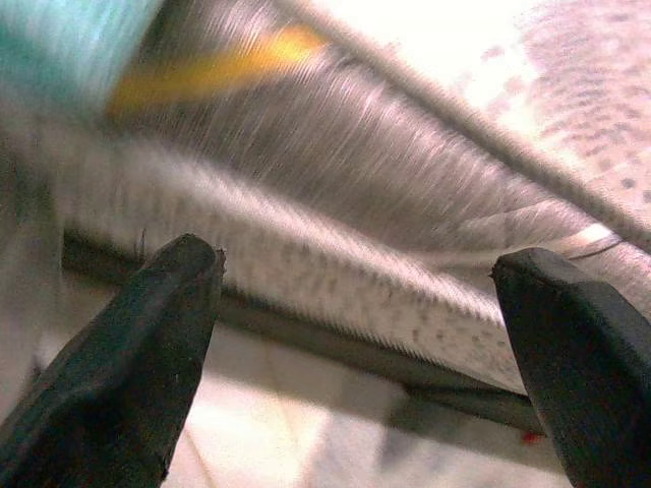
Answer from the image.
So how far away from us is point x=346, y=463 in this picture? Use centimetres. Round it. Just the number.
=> 54
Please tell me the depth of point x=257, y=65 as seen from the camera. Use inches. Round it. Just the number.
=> 4
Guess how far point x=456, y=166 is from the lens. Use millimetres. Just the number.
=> 129
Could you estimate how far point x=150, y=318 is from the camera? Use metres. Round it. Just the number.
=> 0.06
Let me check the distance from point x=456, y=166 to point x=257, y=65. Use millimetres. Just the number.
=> 66
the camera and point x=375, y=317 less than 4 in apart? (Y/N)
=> N
